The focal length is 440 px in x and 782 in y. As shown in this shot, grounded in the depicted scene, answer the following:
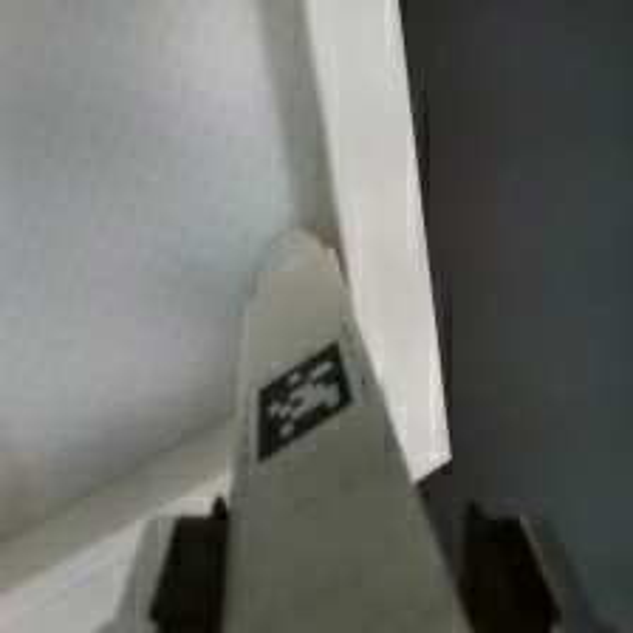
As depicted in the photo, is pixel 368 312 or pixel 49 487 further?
pixel 49 487

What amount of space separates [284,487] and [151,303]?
0.102 meters

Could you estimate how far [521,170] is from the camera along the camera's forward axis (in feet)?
0.596

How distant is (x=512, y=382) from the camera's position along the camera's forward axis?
0.199m

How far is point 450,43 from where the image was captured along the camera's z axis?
170 millimetres

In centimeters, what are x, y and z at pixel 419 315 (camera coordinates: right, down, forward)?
(3.5, 0.1, 15.8)

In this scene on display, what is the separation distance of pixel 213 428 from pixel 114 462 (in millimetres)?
41

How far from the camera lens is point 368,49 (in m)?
0.139

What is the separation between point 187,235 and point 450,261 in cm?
10.6

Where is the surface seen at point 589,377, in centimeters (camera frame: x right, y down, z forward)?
(12.1, 1.7, 20.3)

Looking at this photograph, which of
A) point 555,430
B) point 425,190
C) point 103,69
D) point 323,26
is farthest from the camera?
point 555,430

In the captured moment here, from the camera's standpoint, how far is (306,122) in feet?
0.552

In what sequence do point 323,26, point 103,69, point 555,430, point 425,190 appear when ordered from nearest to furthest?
point 323,26
point 103,69
point 425,190
point 555,430

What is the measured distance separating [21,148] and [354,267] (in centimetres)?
12.1

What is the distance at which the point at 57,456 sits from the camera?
181 millimetres

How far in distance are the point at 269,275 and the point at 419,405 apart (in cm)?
6.1

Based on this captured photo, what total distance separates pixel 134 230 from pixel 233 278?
38 mm

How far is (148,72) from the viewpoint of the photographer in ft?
0.523

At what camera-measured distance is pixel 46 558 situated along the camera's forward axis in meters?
0.170

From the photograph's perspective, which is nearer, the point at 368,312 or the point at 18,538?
the point at 368,312

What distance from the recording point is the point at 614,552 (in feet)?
0.730

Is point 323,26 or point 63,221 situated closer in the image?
point 323,26

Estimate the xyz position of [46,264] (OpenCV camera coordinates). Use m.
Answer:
(-0.102, -0.010, 0.167)
